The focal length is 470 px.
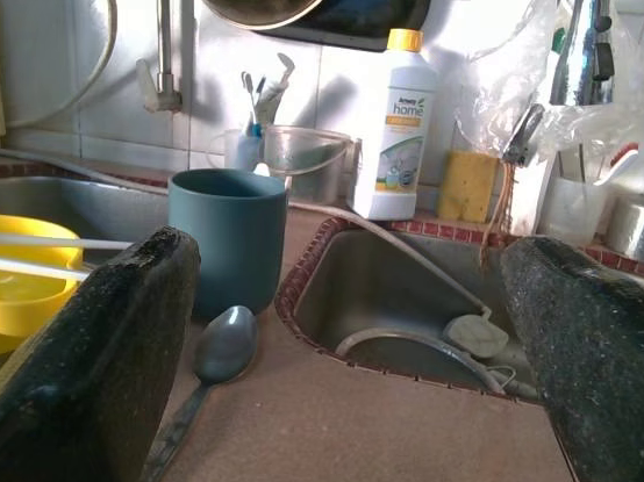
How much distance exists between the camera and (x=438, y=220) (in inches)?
24.68

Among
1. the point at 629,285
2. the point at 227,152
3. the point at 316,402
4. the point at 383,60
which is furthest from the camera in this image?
the point at 227,152

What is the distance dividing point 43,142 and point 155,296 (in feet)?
2.692

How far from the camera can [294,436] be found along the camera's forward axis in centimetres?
23.7

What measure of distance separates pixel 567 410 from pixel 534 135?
1.721 ft

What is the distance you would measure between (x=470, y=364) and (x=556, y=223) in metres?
0.220

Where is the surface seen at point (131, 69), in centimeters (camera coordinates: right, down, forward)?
(-28.5, -25.9, 68.7)

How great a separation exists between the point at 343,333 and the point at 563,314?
20.63 inches

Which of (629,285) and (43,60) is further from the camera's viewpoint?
(43,60)

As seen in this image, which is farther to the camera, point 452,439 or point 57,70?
point 57,70

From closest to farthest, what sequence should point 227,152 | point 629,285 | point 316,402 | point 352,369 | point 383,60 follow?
point 629,285 < point 316,402 < point 352,369 < point 383,60 < point 227,152

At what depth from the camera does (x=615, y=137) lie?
1.718 ft

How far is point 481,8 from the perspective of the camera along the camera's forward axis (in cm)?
57.9

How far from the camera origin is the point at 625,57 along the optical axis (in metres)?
0.486

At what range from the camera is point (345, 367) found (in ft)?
0.967

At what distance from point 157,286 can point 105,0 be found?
74.1cm

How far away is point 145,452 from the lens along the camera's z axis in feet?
0.250

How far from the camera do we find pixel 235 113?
68.1cm

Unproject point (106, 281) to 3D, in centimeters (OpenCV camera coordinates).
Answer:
(-3.2, 0.6, 6.9)

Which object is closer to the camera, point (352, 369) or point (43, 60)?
point (352, 369)

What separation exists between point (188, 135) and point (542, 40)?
0.490 metres

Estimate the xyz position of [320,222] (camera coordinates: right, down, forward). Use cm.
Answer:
(-0.2, -2.3, 56.8)

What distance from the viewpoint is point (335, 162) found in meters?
0.577
